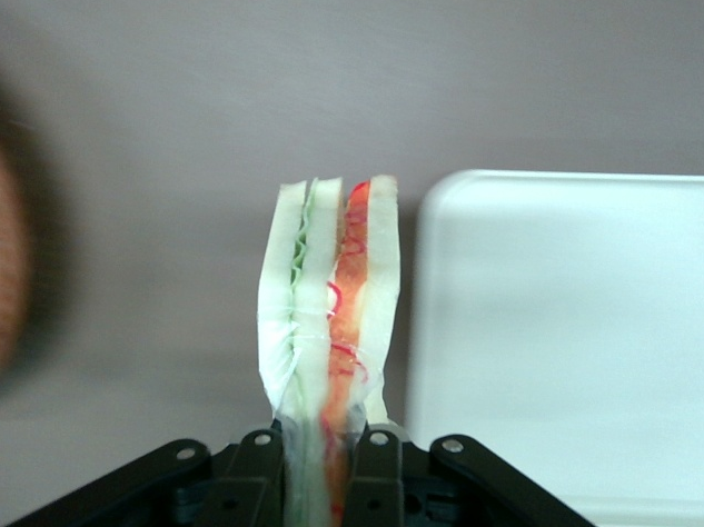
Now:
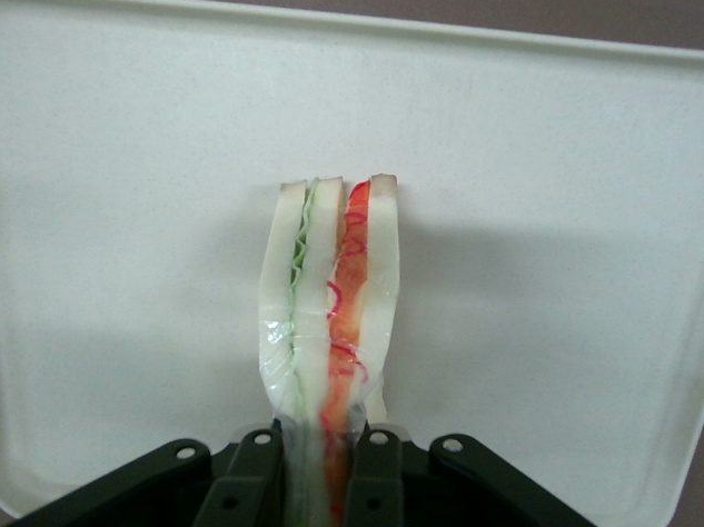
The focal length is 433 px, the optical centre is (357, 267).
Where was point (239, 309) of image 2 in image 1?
[590, 364]
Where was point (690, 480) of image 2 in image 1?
out of view
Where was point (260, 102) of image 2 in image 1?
[628, 226]
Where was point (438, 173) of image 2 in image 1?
out of view
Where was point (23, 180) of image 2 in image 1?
[454, 285]
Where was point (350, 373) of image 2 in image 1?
moved
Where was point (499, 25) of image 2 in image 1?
out of view
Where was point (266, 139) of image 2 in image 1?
[628, 250]
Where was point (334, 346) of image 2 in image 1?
moved
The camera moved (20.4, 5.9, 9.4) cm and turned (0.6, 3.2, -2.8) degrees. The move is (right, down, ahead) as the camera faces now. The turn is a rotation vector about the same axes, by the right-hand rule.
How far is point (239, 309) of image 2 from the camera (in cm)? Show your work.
Match in image 1: (590, 364)
Lens distortion: small
With the camera's turn undone = (590, 364) rotated by (-0.6, -3.2, 2.8) degrees = (555, 376)
Disparity in x = 555 − 239 = 316 px
Pixels from centre = 555 − 357 = 198 px
Depth = (focal length × move right − pixels from centre × move ahead) ÷ disparity = (433 × 20.4 − 198 × 9.4) ÷ 316 = (8833.2 − 1861.2) ÷ 316 = 6972 ÷ 316 = 22.1 cm
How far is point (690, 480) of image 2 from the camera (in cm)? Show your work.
Match in image 1: out of view, so can't triangulate
Depth by eye ≈ 24.5 cm
